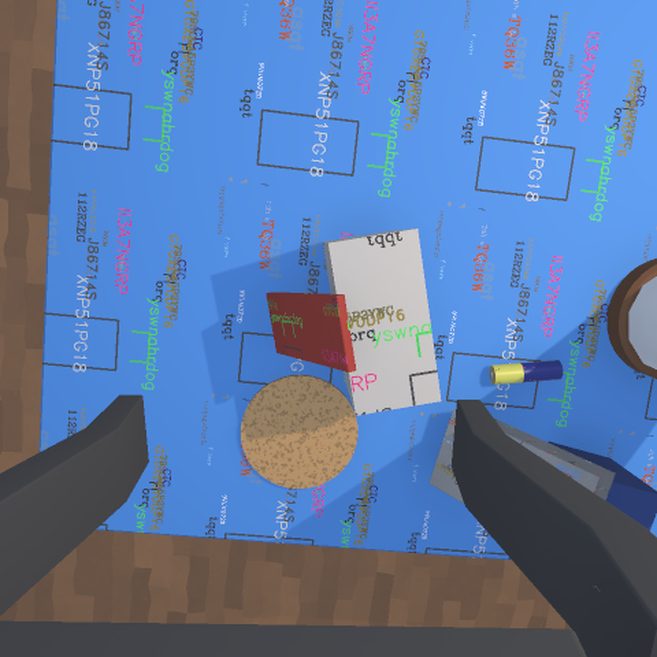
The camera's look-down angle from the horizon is 81°.
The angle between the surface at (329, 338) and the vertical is 25°.
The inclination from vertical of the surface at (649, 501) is 89°.
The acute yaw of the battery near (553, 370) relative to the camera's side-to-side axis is 4°.
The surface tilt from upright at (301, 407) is 90°.
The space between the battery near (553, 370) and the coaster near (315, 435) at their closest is 10.2 centimeters.
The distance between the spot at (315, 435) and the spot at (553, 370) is 17.9 centimeters.
